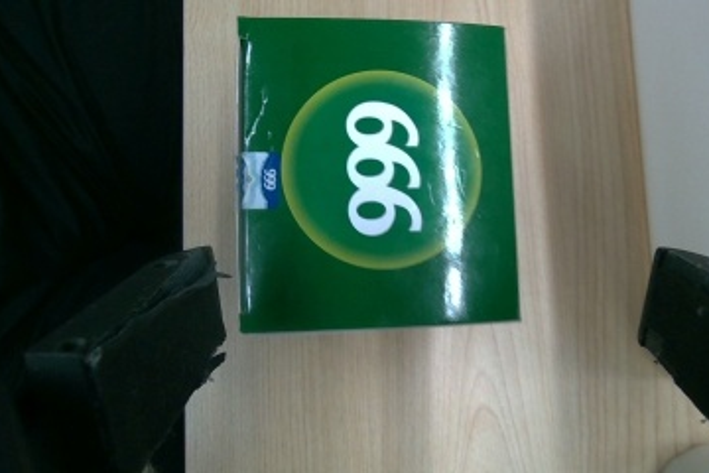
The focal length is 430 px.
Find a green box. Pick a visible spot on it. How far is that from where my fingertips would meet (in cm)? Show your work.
Where the fingertips would meet: pixel (428, 261), depth ≈ 11.2 cm
Green box: pixel (377, 202), depth ≈ 11.9 cm
Ahead = object depth − fingertip depth = 11.9 − 11.2 = 0.7 cm
Right of the fingertips ≈ -1.4 cm
Down from the fingertips ≈ -1.6 cm
Straight-line distance = √(ahead² + right² + down²) = √(0.7² + (-1.4)² + (-1.6)²) = 2.2 cm
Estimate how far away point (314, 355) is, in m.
0.182
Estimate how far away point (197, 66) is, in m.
0.186
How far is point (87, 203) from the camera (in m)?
0.289
